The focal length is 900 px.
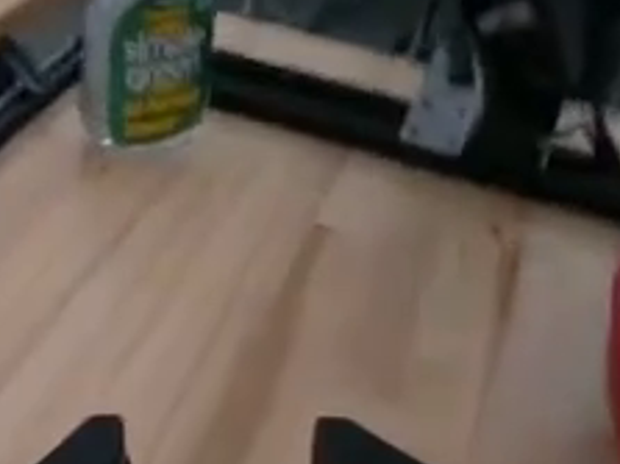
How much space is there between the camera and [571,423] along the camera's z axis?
0.56 metres

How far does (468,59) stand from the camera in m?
0.80

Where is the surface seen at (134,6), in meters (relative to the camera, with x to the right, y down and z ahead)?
(-0.124, -0.157, 0.633)

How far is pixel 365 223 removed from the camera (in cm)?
68.2

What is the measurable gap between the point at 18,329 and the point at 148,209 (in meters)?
0.15

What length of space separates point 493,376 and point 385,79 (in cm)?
35.3

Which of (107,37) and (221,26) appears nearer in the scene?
(107,37)

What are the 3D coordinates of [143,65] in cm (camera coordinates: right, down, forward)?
(-12.4, -12.2, 66.3)

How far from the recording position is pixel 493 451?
52.5 centimetres

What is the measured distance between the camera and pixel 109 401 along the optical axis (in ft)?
1.64

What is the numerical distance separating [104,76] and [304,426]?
0.997ft

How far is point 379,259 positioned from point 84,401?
0.24 meters

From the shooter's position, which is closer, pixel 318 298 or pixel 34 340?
pixel 34 340

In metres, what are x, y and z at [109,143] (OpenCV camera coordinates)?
(-0.156, -0.069, 0.689)

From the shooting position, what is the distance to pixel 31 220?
61.6cm

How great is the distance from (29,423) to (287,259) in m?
0.23

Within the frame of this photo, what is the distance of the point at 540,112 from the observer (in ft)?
2.35

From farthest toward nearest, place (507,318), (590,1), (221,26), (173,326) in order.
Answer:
1. (221,26)
2. (507,318)
3. (173,326)
4. (590,1)

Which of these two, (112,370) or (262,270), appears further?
(262,270)

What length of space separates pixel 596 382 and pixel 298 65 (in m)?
0.40

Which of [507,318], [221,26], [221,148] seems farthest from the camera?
[221,26]

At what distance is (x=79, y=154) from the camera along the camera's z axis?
0.69 meters

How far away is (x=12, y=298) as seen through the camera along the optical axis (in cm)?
55.1
